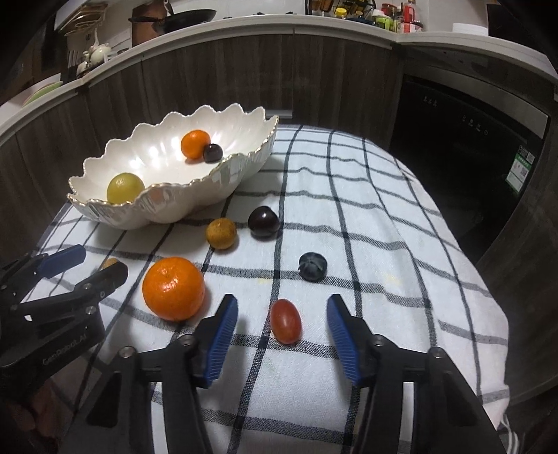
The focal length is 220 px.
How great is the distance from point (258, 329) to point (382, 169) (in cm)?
26.3

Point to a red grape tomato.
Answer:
[286,321]

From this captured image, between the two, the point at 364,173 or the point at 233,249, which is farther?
the point at 364,173

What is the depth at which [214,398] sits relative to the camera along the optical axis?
9.7 centimetres

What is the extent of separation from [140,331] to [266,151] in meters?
0.20

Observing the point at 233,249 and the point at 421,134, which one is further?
the point at 421,134

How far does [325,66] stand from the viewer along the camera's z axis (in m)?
0.56

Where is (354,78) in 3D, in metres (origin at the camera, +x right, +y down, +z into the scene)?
(0.262, -0.585, 0.579)

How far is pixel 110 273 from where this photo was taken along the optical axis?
0.387 feet

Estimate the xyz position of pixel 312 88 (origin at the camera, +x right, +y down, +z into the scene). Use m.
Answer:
(0.111, -0.545, 0.627)

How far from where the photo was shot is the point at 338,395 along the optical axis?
0.320ft

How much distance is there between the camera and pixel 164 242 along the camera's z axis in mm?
187

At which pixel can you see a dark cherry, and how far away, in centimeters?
(263,222), 17.7 centimeters

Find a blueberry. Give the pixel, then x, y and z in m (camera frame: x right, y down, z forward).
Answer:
(313, 266), at (0.023, 0.018, 0.151)

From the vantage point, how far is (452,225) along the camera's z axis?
0.42 metres

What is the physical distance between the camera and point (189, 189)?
150mm

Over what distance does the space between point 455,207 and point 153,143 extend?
0.67 metres

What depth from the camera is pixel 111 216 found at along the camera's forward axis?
0.450 feet

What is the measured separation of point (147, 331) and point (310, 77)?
82.2 centimetres

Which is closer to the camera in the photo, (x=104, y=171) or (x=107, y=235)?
(x=107, y=235)
